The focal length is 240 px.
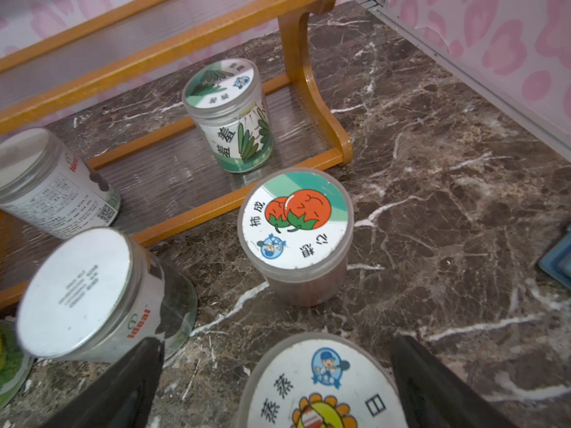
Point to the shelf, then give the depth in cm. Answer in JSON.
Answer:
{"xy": [303, 84], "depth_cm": 31.8}

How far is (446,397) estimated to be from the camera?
0.216 feet

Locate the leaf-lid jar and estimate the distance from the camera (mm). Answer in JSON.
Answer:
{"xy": [226, 111], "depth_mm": 233}

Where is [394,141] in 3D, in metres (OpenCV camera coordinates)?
(0.136, -0.085, 0.308)

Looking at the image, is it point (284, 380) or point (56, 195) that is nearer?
point (284, 380)

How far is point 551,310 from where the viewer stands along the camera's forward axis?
0.644 ft

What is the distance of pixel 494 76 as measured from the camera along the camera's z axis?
1.295 ft

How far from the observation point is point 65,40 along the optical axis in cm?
24.1

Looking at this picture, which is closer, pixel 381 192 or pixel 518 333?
pixel 518 333

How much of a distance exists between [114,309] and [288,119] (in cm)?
29.1

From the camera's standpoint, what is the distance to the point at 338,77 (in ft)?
1.284

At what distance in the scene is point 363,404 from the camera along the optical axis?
0.118 m

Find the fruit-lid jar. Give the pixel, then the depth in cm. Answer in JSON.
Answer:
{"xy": [294, 218], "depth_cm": 17.5}

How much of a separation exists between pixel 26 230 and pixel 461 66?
2.422 ft

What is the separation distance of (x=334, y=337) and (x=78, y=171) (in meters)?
0.305

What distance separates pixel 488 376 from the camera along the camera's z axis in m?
0.182

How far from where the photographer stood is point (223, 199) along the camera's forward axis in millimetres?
283

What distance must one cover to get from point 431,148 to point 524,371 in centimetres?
20.9

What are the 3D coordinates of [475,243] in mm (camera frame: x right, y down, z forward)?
(175, 26, 230)
